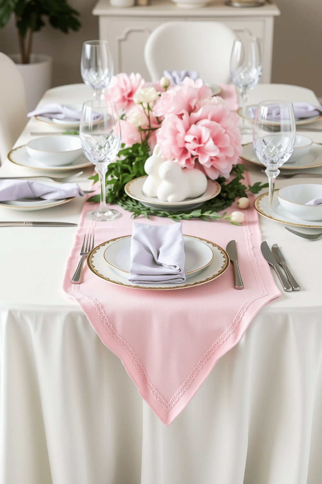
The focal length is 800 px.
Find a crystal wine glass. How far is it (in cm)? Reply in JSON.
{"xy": [100, 145], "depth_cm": 168.2}
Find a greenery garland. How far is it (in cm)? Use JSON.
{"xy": [136, 170], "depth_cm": 187.4}
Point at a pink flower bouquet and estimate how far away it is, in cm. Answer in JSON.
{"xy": [179, 122], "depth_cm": 172.5}
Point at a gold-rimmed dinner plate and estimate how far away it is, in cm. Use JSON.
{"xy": [190, 282], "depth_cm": 143.9}
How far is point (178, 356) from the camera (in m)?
1.43
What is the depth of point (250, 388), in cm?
148.9
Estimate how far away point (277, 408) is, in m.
1.50
